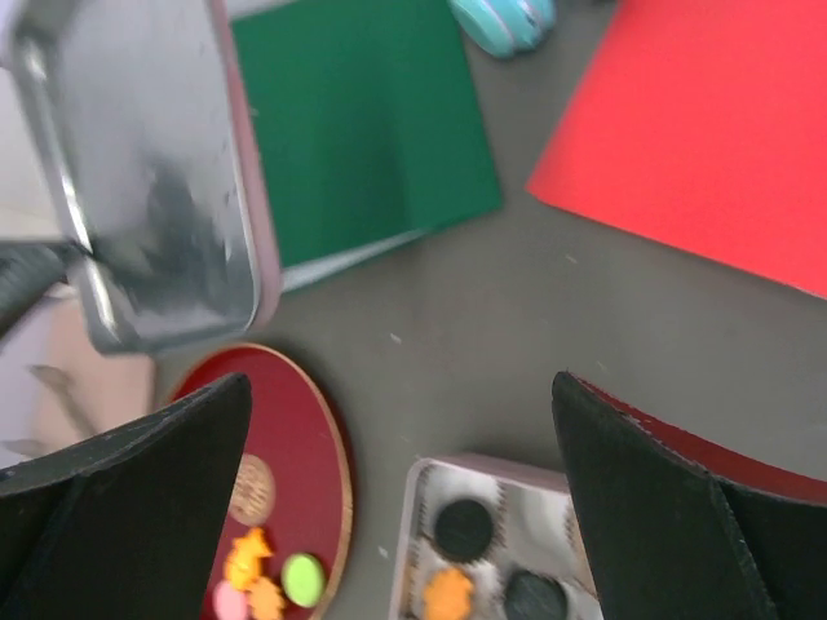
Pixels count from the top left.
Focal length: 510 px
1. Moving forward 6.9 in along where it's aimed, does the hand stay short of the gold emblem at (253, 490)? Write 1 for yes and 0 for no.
0
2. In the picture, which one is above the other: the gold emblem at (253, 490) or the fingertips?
the fingertips
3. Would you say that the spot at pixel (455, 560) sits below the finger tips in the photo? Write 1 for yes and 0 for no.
1
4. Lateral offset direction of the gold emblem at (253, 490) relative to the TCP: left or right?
left
